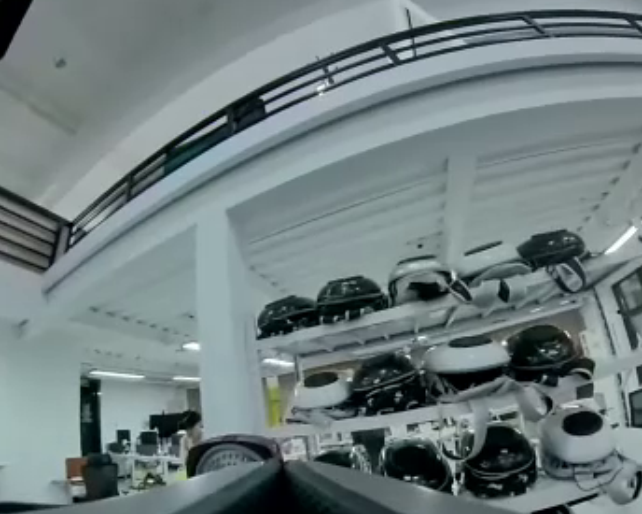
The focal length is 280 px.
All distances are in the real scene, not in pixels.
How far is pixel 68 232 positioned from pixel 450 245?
14.777 feet

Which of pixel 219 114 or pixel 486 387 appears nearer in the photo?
pixel 486 387

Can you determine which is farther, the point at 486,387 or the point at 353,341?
the point at 353,341

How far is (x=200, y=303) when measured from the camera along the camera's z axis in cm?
139.5

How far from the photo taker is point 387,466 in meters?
1.058

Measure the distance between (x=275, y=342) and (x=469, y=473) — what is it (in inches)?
42.60

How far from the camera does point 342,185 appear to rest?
1.676 m

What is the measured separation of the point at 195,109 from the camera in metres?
3.526

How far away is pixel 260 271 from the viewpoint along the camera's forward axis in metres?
2.928

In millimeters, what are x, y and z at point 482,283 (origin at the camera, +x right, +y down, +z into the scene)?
(638, 80, 1066)

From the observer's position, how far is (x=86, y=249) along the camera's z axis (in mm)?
1999

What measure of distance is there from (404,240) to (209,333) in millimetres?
2152

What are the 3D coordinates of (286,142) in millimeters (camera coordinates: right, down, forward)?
(-192, -680, 1681)

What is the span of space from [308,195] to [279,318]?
76.8cm

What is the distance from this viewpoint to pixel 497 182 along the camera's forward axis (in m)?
2.242

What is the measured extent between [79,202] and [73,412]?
3.559 meters

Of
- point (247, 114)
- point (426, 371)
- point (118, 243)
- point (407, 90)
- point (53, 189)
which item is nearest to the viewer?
point (426, 371)

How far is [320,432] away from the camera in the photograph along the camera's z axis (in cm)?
105.1

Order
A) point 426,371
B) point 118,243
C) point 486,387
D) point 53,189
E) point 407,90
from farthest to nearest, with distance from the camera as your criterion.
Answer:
point 53,189, point 118,243, point 407,90, point 426,371, point 486,387

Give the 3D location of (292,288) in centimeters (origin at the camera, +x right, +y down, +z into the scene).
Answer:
(-34.4, 37.6, 338.1)

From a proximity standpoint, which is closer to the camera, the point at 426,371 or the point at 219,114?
the point at 426,371

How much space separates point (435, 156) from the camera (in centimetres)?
171.7

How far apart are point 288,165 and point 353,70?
1.287 metres
